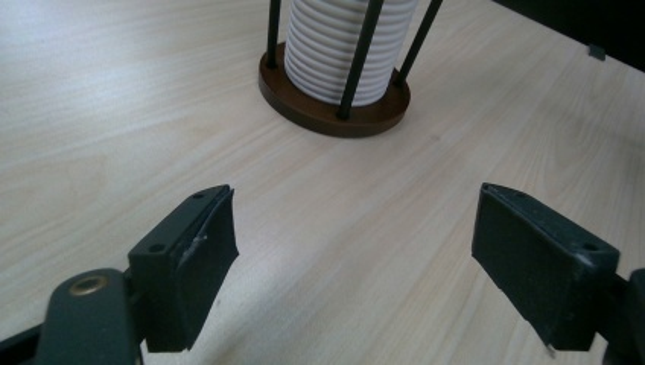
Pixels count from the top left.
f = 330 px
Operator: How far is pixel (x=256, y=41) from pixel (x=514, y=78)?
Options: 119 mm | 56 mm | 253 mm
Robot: 253 mm
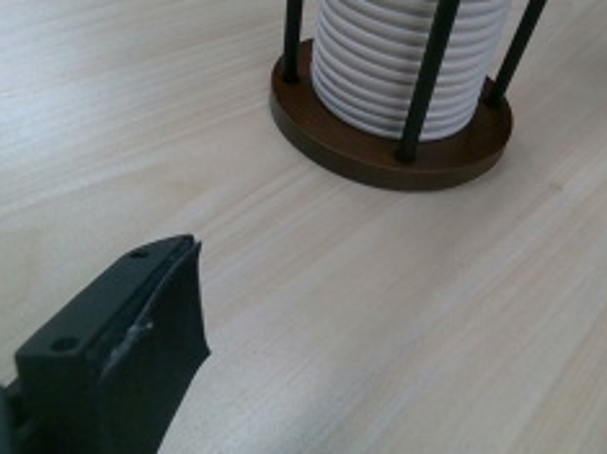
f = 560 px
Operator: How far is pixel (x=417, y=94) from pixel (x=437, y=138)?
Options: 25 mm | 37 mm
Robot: 37 mm
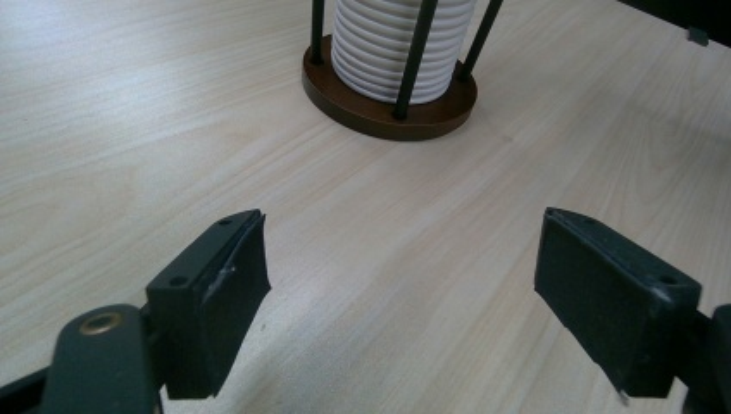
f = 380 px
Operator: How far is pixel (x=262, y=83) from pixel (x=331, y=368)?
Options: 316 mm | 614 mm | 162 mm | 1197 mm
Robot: 162 mm
